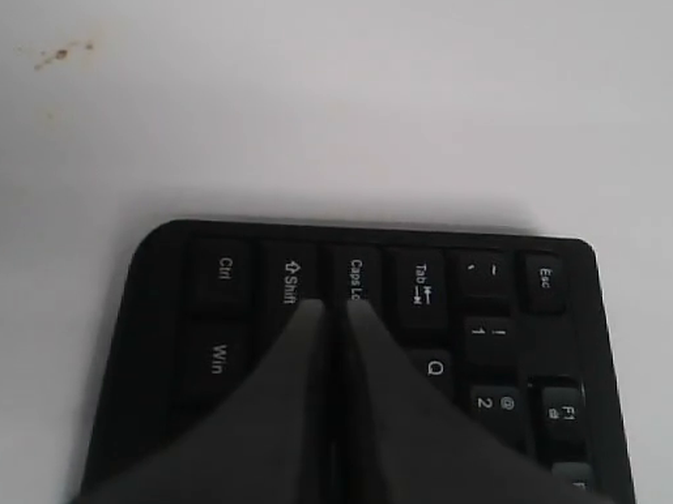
If the gripper were to line up with the keyboard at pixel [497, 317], would it shift left or right?

right

Suppose you drive the end effector forward by 30 mm. Would you still come up short of the keyboard?

yes

